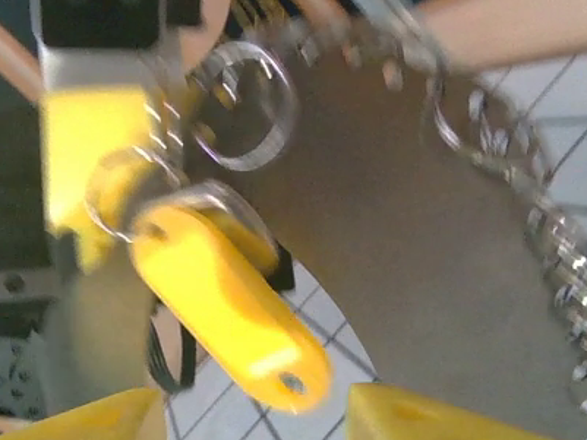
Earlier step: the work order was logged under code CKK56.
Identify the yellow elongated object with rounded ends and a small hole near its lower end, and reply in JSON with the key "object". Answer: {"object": "plastic key tag"}
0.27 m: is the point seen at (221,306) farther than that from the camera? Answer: no
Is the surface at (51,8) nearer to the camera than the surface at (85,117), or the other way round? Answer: The surface at (85,117) is nearer.
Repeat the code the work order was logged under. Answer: CKK56
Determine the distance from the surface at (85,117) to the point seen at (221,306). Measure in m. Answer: It's about 0.050 m.
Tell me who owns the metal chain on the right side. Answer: I can't tell who owns the chain from this photo.
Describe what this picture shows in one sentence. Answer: A blurry close-up shows a yellow plastic tag on metal rings, with a metal chain, a large brownish-grey surface and pale tiles behind it, and yellow gripper tips at the bottom edge.
